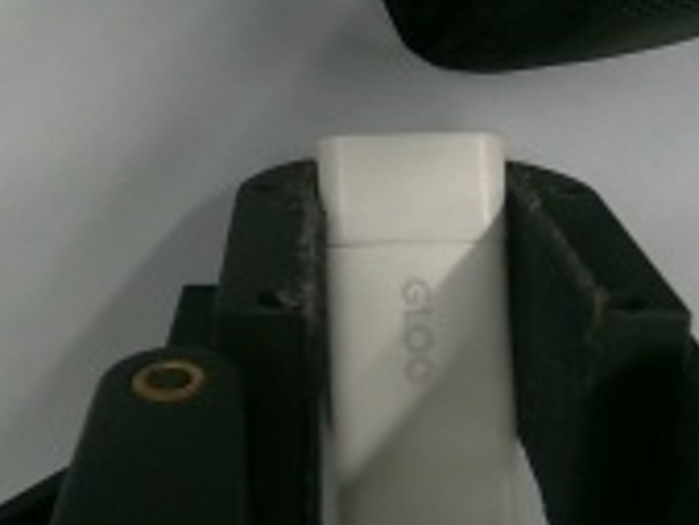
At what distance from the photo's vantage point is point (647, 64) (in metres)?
0.115

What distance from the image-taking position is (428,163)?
8.2 centimetres

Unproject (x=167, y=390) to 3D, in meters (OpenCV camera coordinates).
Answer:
(-0.014, 0.010, 0.070)

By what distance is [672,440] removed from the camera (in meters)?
0.074

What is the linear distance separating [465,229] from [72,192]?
5.6cm

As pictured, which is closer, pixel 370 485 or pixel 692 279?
pixel 370 485

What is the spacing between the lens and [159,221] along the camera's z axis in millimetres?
113

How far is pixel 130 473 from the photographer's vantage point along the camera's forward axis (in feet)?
0.202

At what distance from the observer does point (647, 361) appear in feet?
0.235

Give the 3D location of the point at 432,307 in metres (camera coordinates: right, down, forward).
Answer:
(0.007, 0.004, 0.082)

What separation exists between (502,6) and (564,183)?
18 millimetres

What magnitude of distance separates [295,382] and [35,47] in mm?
65

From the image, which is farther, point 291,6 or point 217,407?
point 291,6

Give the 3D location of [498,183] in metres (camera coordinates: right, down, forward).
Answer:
(0.014, -0.007, 0.083)

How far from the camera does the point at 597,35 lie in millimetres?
78

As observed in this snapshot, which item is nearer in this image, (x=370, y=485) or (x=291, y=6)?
(x=370, y=485)

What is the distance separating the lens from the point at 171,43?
114 millimetres

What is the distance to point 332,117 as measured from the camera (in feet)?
0.374

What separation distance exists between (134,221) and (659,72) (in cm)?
7.0

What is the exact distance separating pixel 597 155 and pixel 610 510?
52mm
